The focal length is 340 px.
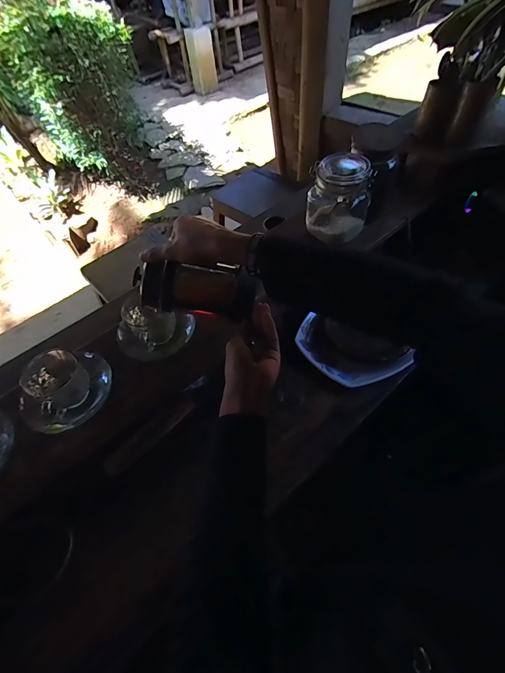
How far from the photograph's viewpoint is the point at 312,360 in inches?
27.91

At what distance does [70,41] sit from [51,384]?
2541 mm

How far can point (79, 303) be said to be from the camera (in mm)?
2184

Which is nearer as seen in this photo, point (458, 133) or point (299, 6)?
point (458, 133)

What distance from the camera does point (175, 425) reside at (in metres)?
0.66

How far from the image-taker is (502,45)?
627mm

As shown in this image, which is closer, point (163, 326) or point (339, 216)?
point (163, 326)

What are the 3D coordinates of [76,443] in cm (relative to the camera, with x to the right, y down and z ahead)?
(-28.9, 17.6, 55.5)

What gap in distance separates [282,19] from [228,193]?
0.60 meters

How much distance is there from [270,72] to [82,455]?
1476mm

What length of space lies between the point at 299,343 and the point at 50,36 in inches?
100.78

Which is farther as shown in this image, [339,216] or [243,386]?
[339,216]

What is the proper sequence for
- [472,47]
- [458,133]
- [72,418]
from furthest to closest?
[458,133], [472,47], [72,418]

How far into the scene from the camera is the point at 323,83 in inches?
46.04

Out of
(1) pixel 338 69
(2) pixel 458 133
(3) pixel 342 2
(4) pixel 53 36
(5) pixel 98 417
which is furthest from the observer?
(4) pixel 53 36

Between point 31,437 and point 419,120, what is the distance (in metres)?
1.03

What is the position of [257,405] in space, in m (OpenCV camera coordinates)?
(0.007, 0.084, 0.408)

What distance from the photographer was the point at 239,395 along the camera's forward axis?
1.348 feet

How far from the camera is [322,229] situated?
0.71 meters

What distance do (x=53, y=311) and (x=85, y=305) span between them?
194 millimetres

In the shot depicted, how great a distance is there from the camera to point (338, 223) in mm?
710

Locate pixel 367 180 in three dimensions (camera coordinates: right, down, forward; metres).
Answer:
(0.213, -0.290, 0.627)

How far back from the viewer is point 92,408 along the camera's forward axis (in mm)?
542
